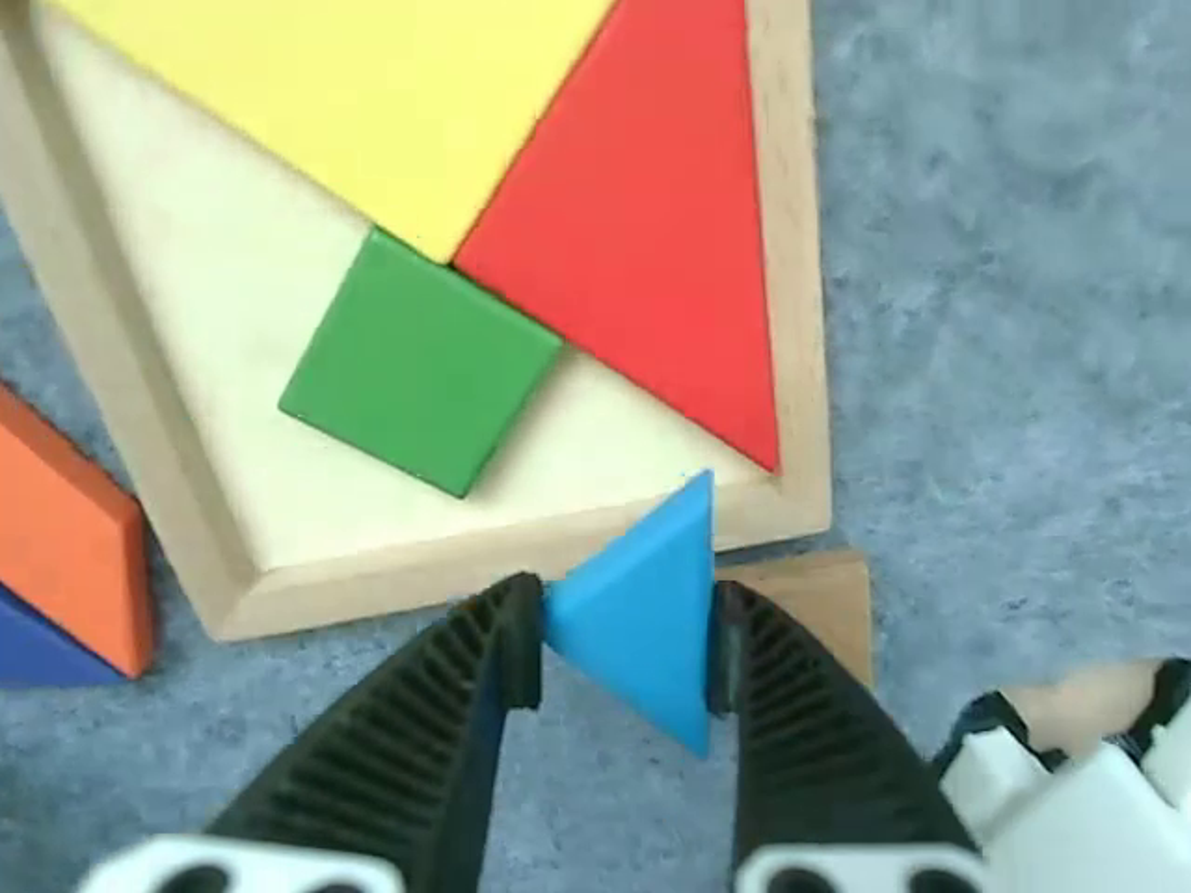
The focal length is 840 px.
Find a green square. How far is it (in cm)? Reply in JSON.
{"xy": [421, 365], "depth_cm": 13.6}
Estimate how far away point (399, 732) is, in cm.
9.1
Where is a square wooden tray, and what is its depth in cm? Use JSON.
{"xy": [797, 278], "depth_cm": 13.5}
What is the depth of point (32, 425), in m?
0.14
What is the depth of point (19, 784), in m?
0.18
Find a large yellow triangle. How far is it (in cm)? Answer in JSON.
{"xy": [373, 77], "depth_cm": 11.7}
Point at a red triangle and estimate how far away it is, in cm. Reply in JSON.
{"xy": [650, 224], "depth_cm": 12.9}
